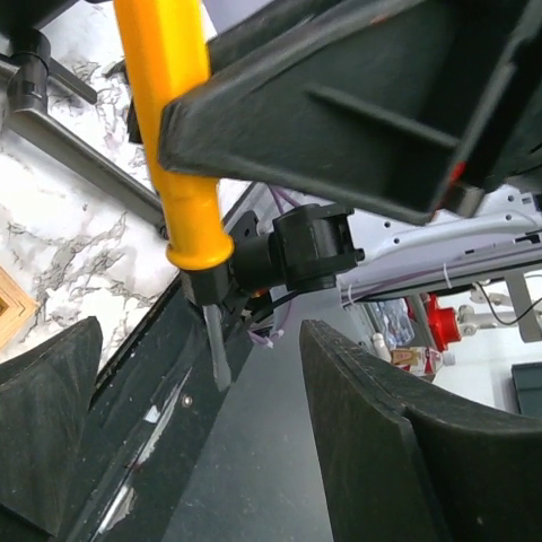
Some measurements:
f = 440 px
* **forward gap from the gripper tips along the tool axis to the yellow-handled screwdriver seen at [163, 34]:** 1.3 centimeters
